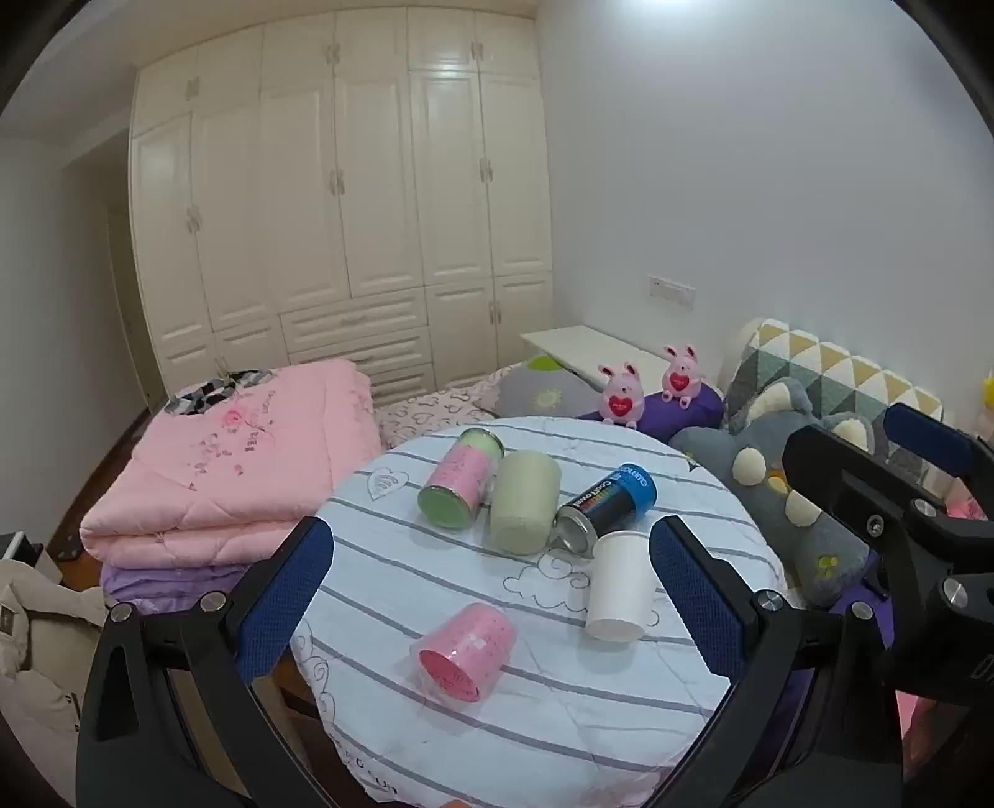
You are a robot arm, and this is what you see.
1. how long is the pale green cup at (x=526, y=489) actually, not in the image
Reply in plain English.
Roughly 11.9 centimetres at its longest.
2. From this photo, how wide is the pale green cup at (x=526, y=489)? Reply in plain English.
Probably around 7.2 centimetres.
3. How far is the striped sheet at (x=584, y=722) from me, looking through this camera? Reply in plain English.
Approximately 21.7 centimetres.
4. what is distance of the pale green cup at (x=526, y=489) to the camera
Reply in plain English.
Approximately 40.3 centimetres.
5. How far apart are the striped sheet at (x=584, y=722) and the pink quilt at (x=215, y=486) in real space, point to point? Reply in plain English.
90.8 centimetres
